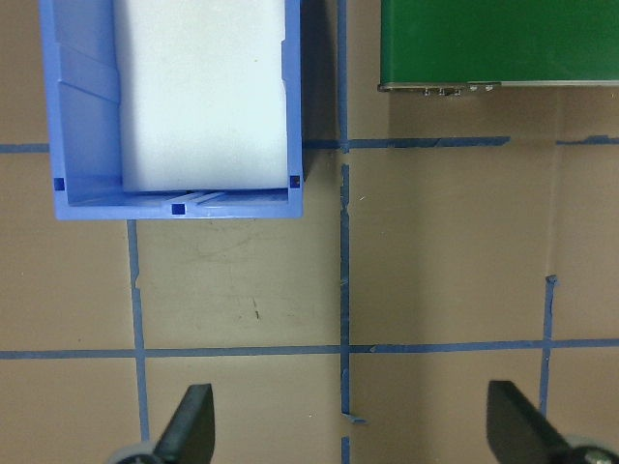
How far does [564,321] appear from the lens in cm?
52.8

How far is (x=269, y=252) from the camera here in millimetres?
515

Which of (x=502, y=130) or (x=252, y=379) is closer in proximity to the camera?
(x=502, y=130)

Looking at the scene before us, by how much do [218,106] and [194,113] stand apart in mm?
25

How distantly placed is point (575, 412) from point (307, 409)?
1.078 ft

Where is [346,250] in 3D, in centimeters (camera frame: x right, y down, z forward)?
(3.8, 2.1, 51.4)

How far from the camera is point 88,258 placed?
1.689 feet

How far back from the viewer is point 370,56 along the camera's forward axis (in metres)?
0.483

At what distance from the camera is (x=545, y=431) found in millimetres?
112

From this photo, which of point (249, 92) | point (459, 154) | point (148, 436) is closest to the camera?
point (249, 92)

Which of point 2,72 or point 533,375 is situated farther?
point 533,375

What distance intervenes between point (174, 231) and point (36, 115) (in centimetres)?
19.5

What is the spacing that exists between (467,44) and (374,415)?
16.65 inches

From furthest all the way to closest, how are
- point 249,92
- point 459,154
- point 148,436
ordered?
point 148,436 → point 459,154 → point 249,92

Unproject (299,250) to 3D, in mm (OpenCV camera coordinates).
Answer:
(-16, 21, 514)

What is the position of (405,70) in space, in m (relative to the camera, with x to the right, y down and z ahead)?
(0.086, -0.151, 0.417)

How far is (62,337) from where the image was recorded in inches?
20.82

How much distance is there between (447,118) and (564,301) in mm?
255

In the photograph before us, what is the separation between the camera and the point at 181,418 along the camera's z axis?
12.0 cm

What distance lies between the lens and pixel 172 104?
459 mm

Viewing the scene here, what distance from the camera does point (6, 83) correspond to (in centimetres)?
48.6

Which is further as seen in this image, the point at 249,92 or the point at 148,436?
the point at 148,436

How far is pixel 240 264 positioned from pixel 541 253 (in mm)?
347
